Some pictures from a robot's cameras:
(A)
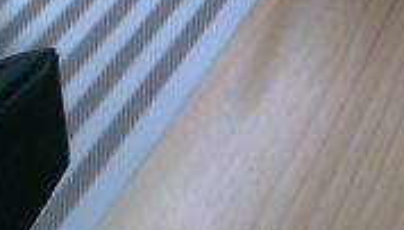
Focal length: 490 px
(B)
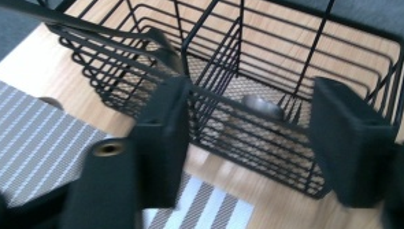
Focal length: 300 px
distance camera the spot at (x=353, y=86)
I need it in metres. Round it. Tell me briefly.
Depth: 0.29 m.
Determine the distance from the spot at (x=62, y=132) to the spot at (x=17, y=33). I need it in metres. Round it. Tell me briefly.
They're about 1.13 m apart.
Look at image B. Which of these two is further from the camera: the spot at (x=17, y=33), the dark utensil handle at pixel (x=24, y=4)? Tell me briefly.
The spot at (x=17, y=33), I'd say.
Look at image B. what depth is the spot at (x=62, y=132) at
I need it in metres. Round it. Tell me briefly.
0.29 m.
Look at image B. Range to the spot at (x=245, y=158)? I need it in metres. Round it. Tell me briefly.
Somewhere near 0.26 m.
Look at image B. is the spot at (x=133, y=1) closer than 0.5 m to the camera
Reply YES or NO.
YES
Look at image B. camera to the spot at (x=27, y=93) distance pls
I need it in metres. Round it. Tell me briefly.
0.32 m from the camera.
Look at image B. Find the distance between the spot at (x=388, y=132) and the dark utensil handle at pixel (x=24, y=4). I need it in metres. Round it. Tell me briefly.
About 0.18 m, straight-line.
